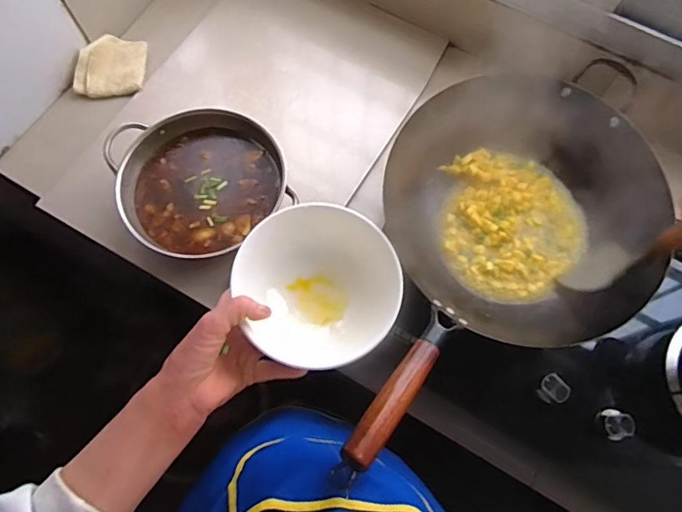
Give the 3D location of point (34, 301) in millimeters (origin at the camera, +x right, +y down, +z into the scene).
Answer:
(-724, 106, 1188)

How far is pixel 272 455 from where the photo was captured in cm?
56.2

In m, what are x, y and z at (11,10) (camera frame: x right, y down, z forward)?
(-0.433, -0.324, 0.648)

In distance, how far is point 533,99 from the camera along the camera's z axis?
1.954ft

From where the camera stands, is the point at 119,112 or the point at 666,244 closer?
the point at 666,244

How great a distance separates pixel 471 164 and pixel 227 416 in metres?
0.891

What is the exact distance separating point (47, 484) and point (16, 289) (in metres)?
0.958

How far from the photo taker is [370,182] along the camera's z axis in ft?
2.488

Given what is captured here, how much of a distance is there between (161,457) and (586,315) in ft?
1.561

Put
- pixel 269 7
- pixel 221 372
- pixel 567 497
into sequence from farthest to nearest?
pixel 269 7, pixel 567 497, pixel 221 372

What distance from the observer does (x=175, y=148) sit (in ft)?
2.358

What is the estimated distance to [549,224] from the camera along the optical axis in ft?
2.347

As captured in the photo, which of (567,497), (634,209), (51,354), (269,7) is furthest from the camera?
(51,354)

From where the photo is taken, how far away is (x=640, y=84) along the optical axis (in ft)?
2.170

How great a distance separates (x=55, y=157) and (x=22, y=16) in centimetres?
19.8

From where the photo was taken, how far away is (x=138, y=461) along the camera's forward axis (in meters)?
0.388

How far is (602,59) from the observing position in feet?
2.173

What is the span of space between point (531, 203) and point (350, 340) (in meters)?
0.421

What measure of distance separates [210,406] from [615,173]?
0.541 metres

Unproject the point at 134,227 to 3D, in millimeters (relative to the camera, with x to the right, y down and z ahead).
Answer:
(-275, -39, 662)

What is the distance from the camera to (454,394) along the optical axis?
3.423ft

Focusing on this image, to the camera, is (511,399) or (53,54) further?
(511,399)

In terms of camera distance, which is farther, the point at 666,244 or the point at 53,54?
the point at 53,54
